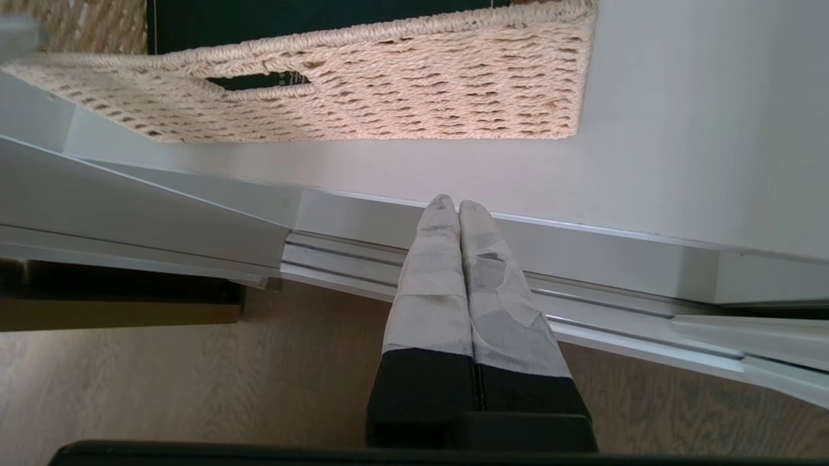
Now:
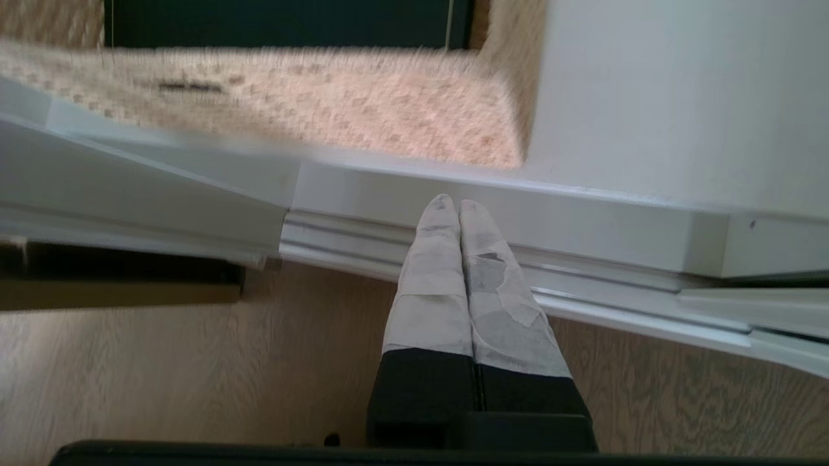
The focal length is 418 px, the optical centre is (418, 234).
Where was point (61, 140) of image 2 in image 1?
[76, 165]
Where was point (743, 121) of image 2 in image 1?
[725, 165]
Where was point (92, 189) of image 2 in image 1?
[103, 211]
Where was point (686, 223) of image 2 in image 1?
[678, 256]
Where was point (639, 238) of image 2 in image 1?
[634, 264]
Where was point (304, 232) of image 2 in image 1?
[305, 253]
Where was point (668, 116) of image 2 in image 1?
[657, 158]
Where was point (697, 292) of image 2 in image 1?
[691, 318]
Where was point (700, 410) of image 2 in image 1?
[696, 435]
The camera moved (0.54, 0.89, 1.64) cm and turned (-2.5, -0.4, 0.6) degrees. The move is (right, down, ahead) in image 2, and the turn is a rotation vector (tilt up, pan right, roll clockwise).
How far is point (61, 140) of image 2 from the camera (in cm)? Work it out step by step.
In image 1: (76, 165)
Lens distortion: small
Corrected for the turn = (76, 165) rotated by (2.5, 0.4, -0.6) degrees = (77, 150)
Parallax in x = 77 - 61 = 16 px
Pixels from centre = 77 - 418 = -341 px
Depth = (focal length * move right - pixels from centre * move ahead) / parallax = (418 * 0.54 - (-341) * 1.64) / 16 = (225.72 - (-559.24)) / 16 = 784.96 / 16 = 49.1 cm
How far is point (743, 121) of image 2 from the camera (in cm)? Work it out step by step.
In image 1: (725, 165)
Lens distortion: small
Corrected for the turn = (725, 165) rotated by (2.5, 0.4, -0.6) degrees = (731, 142)
Parallax in y = 142 - 121 = 21 px
Pixels from centre = 142 - 234 = -92 px
Depth = (focal length * move down - pixels from centre * move ahead) / parallax = (418 * 0.89 - (-92) * 1.64) / 21 = (372.02 - (-150.88)) / 21 = 522.9 / 21 = 24.9 cm
